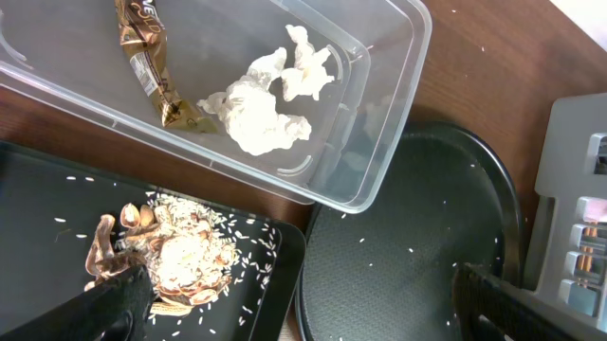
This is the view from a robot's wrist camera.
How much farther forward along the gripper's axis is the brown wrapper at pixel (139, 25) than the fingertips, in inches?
around 7.4 inches
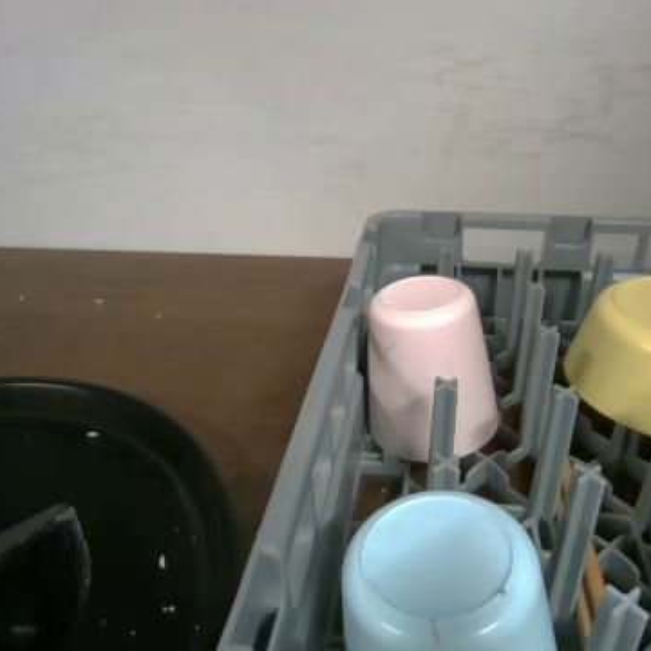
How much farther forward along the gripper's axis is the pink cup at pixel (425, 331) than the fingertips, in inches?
around 7.8 inches
